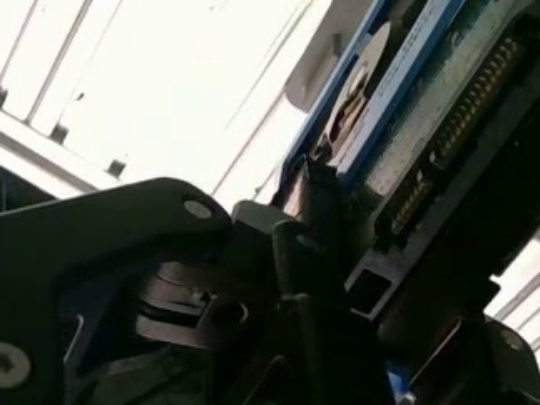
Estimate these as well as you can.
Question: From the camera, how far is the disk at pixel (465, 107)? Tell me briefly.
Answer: Looks like 0.112 m.

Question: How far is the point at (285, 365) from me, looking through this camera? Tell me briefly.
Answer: Its depth is about 0.088 m.

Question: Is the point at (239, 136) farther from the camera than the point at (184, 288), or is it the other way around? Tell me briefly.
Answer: The point at (239, 136) is further away.

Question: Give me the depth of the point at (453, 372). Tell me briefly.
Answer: It's 0.119 m away.

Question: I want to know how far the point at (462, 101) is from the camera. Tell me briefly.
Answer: About 0.112 m from the camera.

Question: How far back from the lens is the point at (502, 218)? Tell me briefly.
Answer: It's 0.110 m away.

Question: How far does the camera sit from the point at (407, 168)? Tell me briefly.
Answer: 0.122 m.

